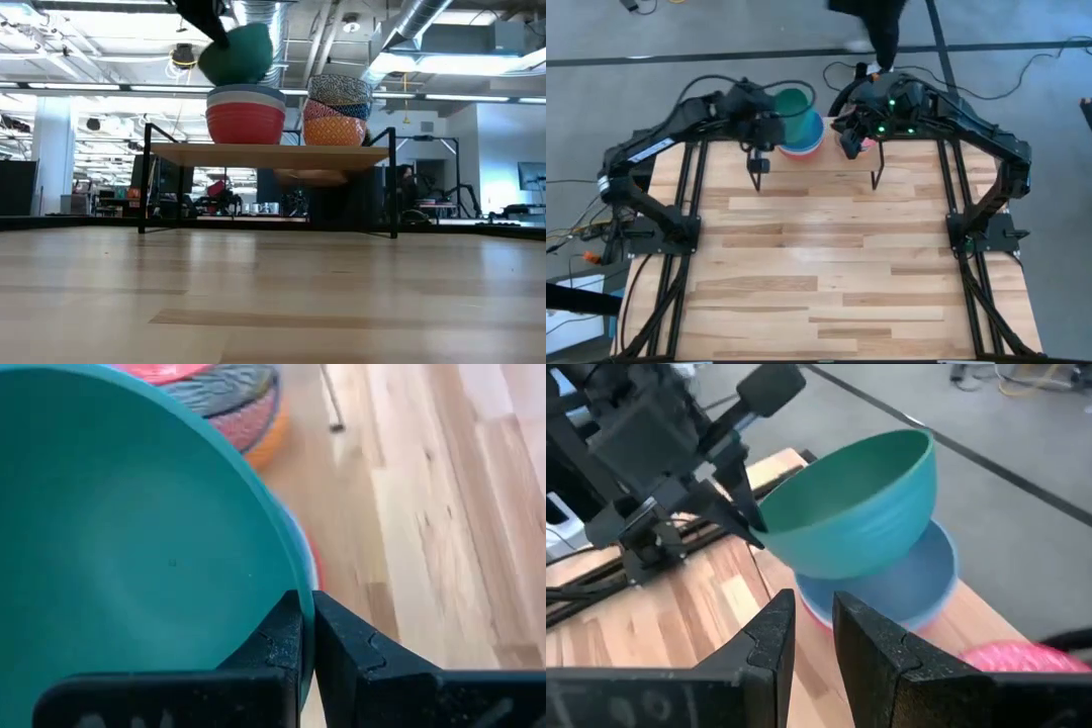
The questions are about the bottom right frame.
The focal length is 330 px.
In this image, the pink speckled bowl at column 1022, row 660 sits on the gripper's right.
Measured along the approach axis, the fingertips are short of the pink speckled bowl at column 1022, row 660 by 7.4 centimetres.
